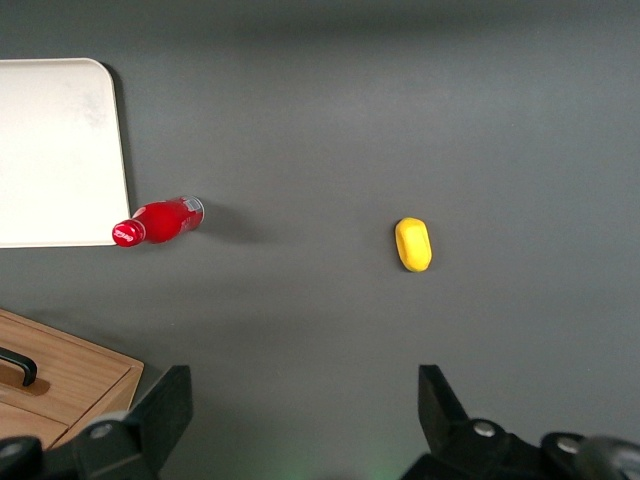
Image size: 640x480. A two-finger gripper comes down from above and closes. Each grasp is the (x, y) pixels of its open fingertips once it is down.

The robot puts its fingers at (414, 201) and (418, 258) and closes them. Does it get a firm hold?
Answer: No

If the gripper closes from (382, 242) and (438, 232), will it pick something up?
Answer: Yes

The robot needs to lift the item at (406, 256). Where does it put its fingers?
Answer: [[390, 248], [432, 237]]

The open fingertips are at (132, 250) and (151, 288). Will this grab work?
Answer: No

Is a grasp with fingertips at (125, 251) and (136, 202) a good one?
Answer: Yes

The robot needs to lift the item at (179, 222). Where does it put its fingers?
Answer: [[135, 206], [153, 247]]

